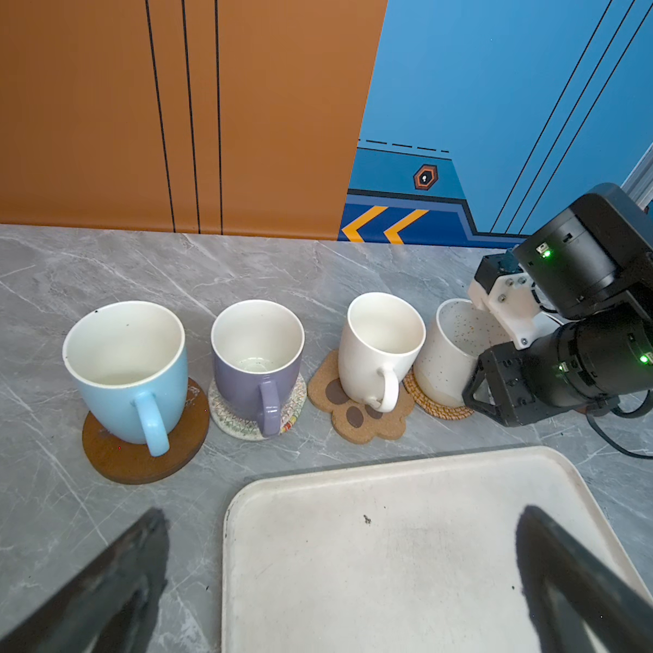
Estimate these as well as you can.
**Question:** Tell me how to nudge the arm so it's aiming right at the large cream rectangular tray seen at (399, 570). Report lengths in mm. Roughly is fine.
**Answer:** right by 51 mm; down by 239 mm

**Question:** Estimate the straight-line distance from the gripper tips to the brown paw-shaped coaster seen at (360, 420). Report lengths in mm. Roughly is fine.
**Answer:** 320 mm

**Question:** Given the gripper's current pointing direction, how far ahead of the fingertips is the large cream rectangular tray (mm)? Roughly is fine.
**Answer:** 133 mm

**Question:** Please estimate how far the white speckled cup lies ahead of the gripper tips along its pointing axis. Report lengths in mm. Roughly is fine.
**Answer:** 265 mm

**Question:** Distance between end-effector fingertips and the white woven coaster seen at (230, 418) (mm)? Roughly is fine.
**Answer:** 312 mm

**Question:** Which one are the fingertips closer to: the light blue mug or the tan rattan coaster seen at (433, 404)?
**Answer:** the light blue mug

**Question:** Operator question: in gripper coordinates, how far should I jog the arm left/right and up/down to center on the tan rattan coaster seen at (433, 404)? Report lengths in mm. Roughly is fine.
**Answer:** right by 114 mm; down by 199 mm

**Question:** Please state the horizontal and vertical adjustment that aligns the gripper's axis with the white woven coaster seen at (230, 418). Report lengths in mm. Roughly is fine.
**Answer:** left by 114 mm; down by 168 mm

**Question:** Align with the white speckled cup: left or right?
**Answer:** right

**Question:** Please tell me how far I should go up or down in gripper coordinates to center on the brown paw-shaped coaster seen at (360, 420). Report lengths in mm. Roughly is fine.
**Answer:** down by 190 mm

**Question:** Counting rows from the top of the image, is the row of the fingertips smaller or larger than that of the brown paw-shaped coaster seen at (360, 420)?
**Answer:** larger

